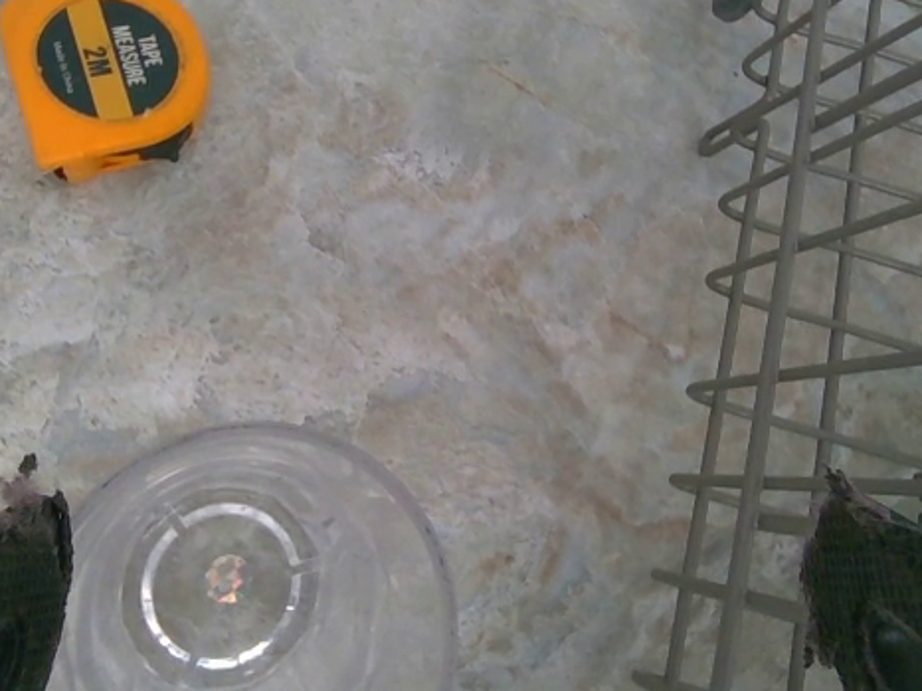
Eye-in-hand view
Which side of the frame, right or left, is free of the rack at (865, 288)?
left
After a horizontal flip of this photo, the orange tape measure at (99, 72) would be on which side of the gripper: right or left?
right
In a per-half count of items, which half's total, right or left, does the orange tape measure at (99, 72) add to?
left
